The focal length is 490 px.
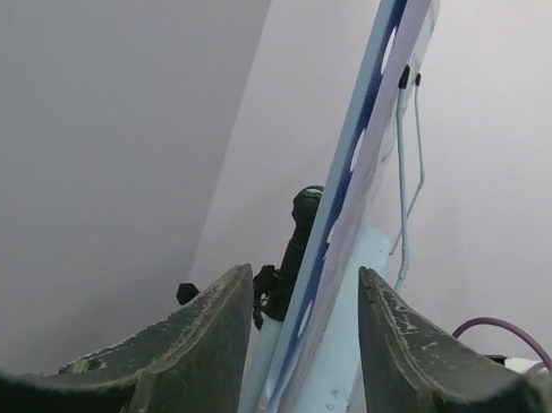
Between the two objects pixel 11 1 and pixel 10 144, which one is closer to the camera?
pixel 11 1

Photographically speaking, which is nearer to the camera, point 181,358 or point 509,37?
point 181,358

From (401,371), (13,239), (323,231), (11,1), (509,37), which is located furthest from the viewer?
(509,37)

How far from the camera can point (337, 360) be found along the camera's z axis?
308 mm

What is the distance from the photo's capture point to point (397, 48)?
193 mm

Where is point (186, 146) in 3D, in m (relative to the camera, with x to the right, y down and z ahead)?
(-0.154, -0.105, 0.882)

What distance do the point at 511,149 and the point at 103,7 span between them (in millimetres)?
654

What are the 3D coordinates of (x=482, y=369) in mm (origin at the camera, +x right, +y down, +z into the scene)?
(32, 25, 72)

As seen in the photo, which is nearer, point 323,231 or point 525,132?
point 323,231

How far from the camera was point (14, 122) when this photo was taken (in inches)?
22.65

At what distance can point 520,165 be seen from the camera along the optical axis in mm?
798

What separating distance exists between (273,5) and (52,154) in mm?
515

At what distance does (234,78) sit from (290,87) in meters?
0.108

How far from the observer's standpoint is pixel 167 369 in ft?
0.242

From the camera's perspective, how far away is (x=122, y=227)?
2.642 ft

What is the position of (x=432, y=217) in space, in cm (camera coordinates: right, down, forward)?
(28.3, 2.0, 85.6)

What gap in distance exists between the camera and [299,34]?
0.919 metres

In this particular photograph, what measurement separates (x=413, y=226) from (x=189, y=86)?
1.501 ft

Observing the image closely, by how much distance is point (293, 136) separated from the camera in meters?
0.939

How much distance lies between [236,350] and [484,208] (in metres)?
0.803

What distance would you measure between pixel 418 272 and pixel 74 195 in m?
0.579

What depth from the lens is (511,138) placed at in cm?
80.0

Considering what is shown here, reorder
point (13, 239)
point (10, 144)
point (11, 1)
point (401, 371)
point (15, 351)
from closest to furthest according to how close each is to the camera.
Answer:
point (401, 371) < point (11, 1) < point (10, 144) < point (13, 239) < point (15, 351)
